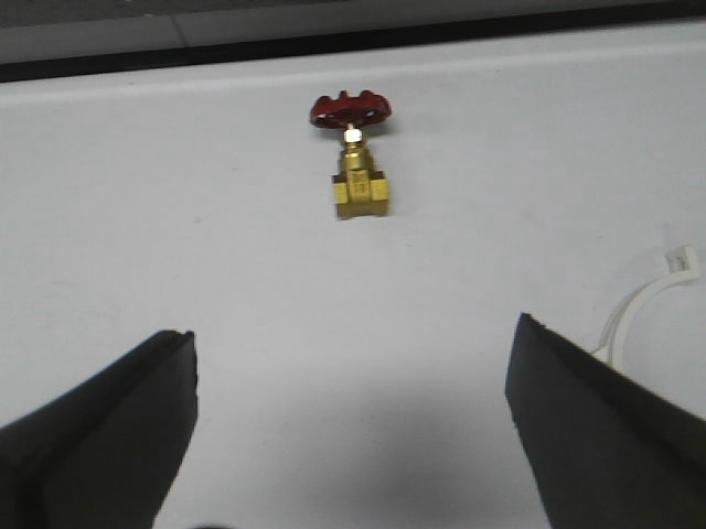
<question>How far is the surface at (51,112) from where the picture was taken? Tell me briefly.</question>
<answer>The depth is 37.9 cm.</answer>
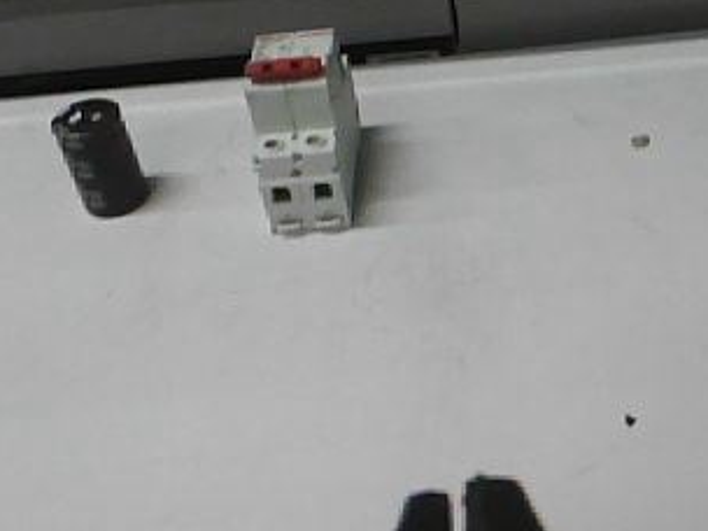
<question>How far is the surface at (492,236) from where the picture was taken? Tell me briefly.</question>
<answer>The depth is 48.0 cm.</answer>
